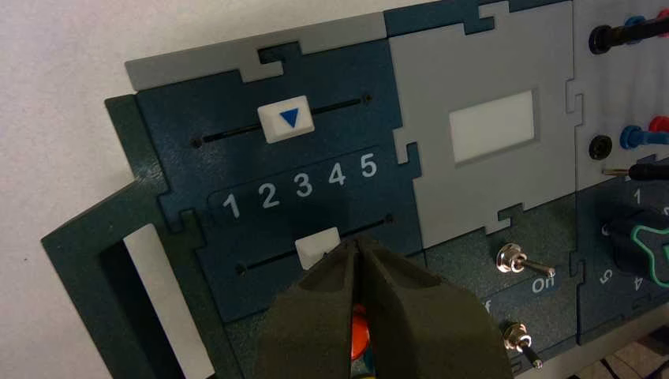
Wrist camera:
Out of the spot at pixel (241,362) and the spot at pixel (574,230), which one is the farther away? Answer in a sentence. Of the spot at pixel (241,362) and the spot at pixel (574,230), the one farther from the camera is the spot at pixel (574,230).
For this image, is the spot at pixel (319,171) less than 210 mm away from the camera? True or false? true
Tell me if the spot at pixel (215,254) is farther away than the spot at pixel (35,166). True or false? false
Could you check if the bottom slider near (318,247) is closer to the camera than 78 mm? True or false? false
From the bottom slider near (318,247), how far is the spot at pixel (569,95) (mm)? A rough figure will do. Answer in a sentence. Between the bottom slider near (318,247) and the spot at pixel (569,95), the distance is 150 mm.
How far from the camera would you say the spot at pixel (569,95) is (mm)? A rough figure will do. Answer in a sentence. The camera is separated from the spot at pixel (569,95) by 175 mm.
